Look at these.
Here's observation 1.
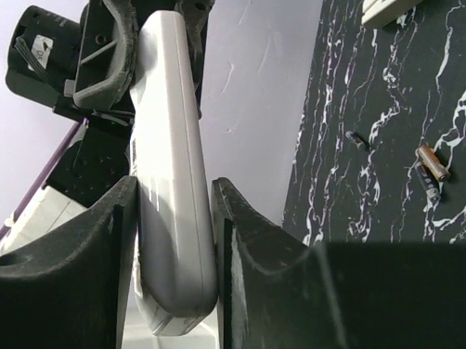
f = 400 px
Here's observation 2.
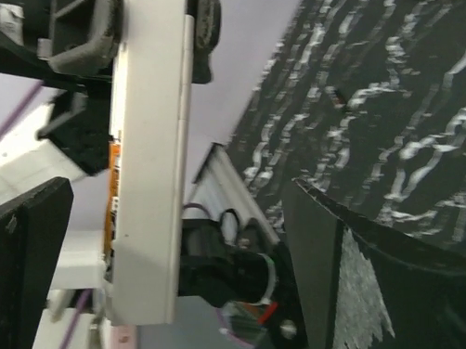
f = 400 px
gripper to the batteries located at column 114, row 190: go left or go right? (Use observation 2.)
Left
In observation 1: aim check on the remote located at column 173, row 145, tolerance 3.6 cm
Yes
